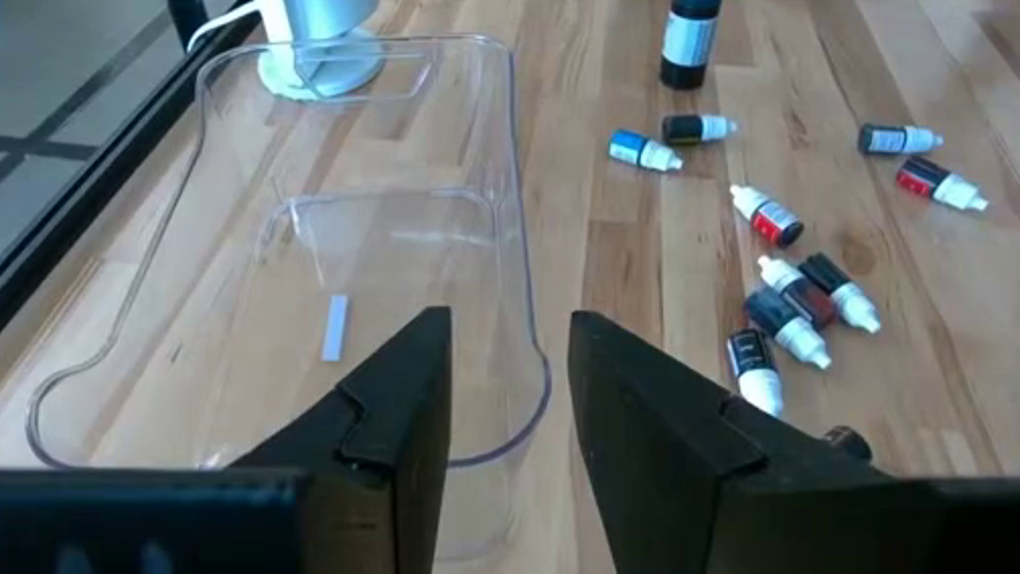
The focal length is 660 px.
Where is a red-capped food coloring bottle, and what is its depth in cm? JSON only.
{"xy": [775, 222], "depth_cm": 37.8}
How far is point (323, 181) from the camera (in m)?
0.454
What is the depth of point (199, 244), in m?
0.415
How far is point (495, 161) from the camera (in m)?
0.457
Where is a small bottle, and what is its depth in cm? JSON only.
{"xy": [925, 179], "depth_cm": 40.1}
